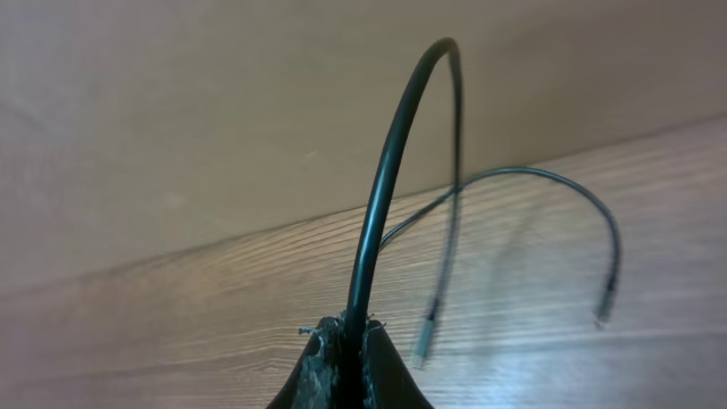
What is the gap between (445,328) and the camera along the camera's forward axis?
0.341m

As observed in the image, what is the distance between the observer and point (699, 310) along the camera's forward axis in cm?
26.5

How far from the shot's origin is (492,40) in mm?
250

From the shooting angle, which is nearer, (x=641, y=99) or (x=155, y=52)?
(x=155, y=52)

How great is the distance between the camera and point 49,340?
642mm

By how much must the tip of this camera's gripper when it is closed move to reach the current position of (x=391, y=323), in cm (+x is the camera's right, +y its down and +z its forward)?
(3.1, 8.5, 27.2)

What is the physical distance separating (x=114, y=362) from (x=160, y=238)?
197 mm

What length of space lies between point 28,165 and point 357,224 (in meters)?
0.354

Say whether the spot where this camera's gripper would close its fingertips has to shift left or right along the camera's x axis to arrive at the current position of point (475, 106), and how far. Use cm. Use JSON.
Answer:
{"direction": "right", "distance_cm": 9.5}

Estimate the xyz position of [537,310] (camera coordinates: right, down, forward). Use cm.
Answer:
(15.1, 9.2, 31.2)

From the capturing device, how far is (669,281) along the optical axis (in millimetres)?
279

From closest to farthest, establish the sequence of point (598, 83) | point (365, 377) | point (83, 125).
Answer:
point (365, 377), point (598, 83), point (83, 125)

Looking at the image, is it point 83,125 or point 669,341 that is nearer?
point 669,341

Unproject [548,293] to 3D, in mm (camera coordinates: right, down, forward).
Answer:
(161, 78, 314)

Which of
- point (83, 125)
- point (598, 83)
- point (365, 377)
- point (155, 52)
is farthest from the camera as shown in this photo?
point (83, 125)

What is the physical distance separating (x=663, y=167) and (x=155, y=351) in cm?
62.6

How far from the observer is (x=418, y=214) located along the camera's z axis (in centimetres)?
40.8

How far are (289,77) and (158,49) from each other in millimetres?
92

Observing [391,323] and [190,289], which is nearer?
[391,323]

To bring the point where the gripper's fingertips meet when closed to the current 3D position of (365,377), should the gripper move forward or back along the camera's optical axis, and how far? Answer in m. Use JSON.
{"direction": "back", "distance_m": 0.027}

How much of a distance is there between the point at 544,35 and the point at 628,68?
0.080 metres

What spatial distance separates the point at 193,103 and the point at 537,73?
27.3 centimetres

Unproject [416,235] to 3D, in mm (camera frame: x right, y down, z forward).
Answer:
(60, 36, 398)

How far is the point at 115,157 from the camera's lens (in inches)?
14.52

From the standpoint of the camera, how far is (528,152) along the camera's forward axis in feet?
1.181

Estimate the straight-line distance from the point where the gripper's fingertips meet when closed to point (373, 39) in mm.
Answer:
212

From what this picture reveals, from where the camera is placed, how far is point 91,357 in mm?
566
